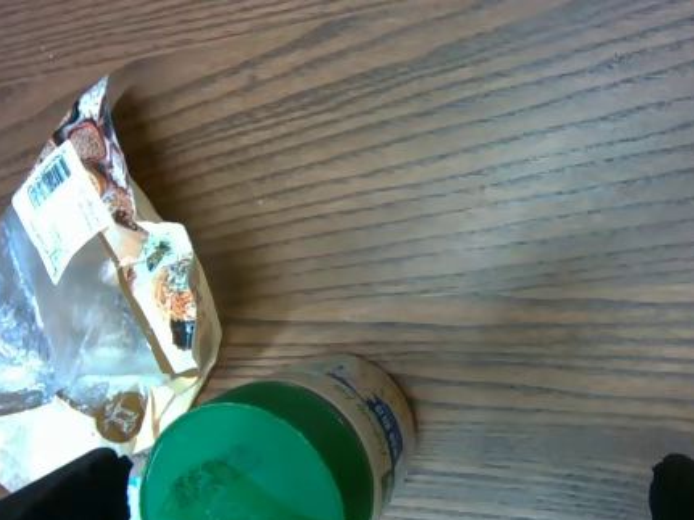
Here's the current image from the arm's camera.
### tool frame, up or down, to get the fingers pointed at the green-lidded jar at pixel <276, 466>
down

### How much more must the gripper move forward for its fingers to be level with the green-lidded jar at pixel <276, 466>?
around 37 millimetres

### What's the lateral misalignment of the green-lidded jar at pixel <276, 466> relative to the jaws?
35 millimetres to the left

